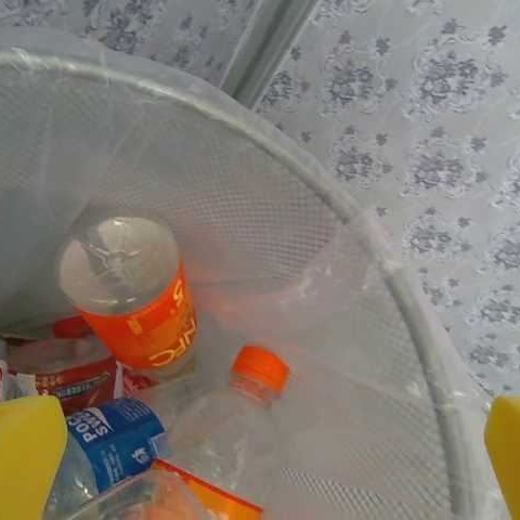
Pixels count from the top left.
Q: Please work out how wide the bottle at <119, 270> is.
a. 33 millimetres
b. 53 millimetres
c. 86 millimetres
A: b. 53 millimetres
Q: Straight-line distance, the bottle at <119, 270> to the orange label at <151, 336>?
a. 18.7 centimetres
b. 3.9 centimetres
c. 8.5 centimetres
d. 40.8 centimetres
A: b. 3.9 centimetres
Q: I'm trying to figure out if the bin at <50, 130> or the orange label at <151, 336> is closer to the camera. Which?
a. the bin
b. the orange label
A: a. the bin
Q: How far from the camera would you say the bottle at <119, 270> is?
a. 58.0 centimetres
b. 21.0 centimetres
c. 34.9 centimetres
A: b. 21.0 centimetres
